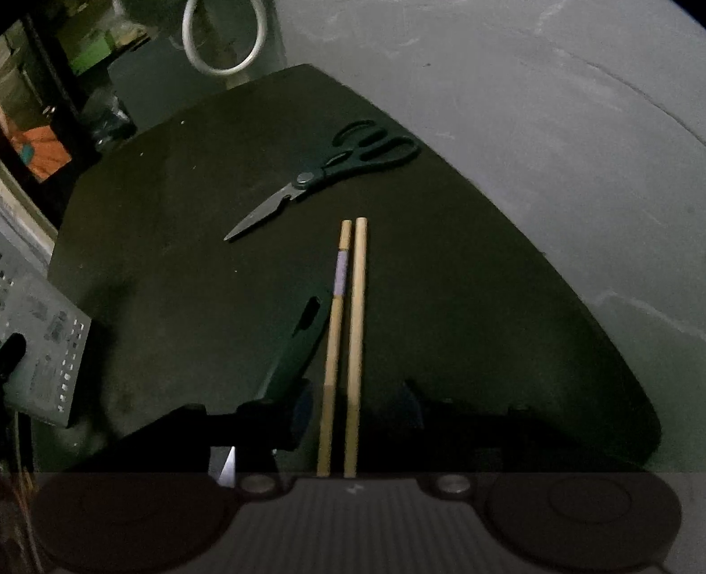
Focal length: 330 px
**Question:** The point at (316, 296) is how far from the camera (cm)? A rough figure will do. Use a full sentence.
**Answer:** The distance between the lens and the point at (316, 296) is 23 centimetres.

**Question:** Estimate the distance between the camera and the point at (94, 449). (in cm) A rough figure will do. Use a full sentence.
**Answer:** The point at (94, 449) has a depth from the camera of 18 centimetres.

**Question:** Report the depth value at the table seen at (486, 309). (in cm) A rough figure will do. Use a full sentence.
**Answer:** The camera is separated from the table seen at (486, 309) by 21 centimetres.

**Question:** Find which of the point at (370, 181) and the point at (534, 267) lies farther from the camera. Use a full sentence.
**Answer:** Of the point at (370, 181) and the point at (534, 267), the more distant from the viewpoint is the point at (370, 181).

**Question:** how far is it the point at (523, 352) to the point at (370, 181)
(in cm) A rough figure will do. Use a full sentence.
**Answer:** The point at (523, 352) and the point at (370, 181) sit about 19 centimetres from each other.

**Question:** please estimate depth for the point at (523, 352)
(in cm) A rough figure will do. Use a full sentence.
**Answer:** Measured from the camera, the point at (523, 352) is 19 centimetres away.

